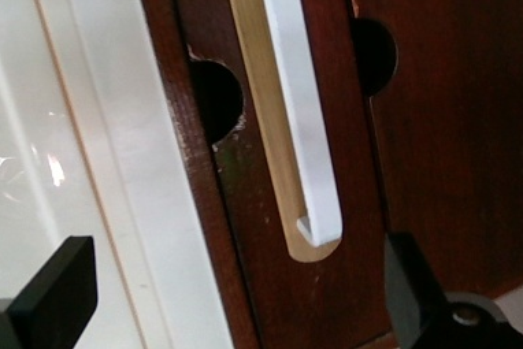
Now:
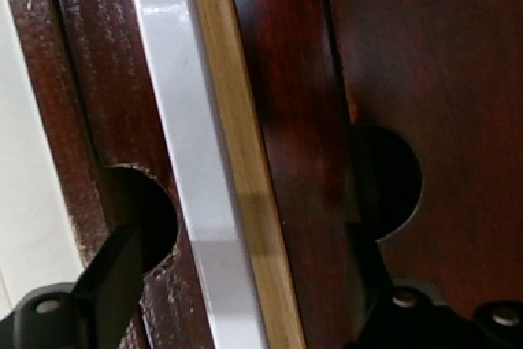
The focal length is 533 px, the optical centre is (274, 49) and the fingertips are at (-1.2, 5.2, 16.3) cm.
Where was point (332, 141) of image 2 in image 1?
[341, 31]
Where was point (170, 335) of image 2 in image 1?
[239, 185]
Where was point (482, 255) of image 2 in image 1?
[432, 100]
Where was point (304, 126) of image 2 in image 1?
[324, 23]
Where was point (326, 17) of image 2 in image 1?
out of view
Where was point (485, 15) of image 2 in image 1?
out of view
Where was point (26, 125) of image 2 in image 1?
[134, 31]
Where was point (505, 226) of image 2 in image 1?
[444, 80]
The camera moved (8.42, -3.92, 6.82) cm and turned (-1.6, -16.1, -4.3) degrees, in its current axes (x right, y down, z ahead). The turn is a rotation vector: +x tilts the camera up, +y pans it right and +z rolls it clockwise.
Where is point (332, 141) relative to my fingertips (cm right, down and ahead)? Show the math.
Match in image 1: (341, 31)
Lens distortion: small
With the camera's turn undone = (341, 31) rotated by (1.6, 16.1, 4.3) degrees = (505, 25)
Parallax in x = 505 - 332 = 173 px
Pixels from centre = 505 - 274 = 231 px
Depth = (focal length * move right - pixels from centre * move ahead) / parallax = (533 * 8.42 - 231 * 6.82) / 173 = (4487.86 - 1575.42) / 173 = 2912.44 / 173 = 16.8 cm
Right of the camera = (x - centre x) * depth / focal length = (332 - 274) * 16.8 / 533 = 1.8 cm
Down from the camera = (y - centre y) * depth / focal length = (141 - 49) * 16.8 / 533 = 2.9 cm
Offset = (right, down, depth) - fingertips = (1.8, 2.9, 16.8) - (-1.2, 5.2, 16.3) = (3.0, -2.3, 0.5) cm
Would the fingertips close on that exact spot? no
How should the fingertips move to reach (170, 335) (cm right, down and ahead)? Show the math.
Match in image 1: (239, 185)
Lens distortion: small
With the camera's turn undone = (239, 185) rotated by (1.6, 16.1, 4.3) degrees = (380, 174)
Parallax in x = 380 - 170 = 210 px
Pixels from centre = 380 - 274 = 106 px
Depth = (focal length * move right - pixels from centre * move ahead) / parallax = (533 * 8.42 - 106 * 6.82) / 210 = (4487.86 - 722.92) / 210 = 3764.94 / 210 = 17.9 cm
Right of the camera: about -3.6 cm
Down from the camera: about 9.7 cm
Offset = (right, down, depth) - fingertips = (-3.6, 9.7, 17.9) - (-1.2, 5.2, 16.3) = (-2.4, 4.5, 1.6) cm
Would the fingertips close on that exact spot? no
